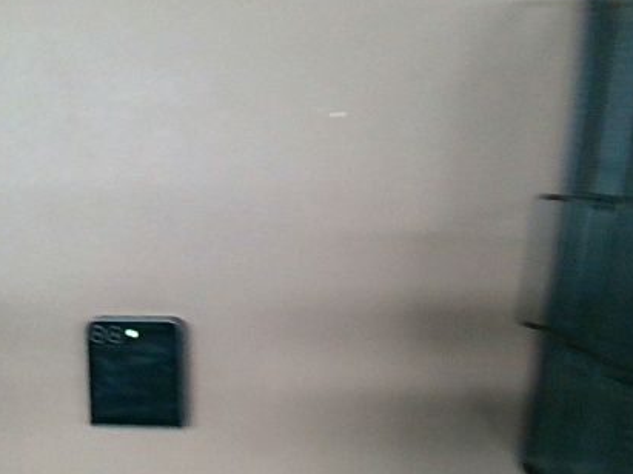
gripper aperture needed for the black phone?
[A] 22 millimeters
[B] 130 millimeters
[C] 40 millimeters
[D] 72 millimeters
D

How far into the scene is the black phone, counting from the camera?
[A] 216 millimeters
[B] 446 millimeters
B

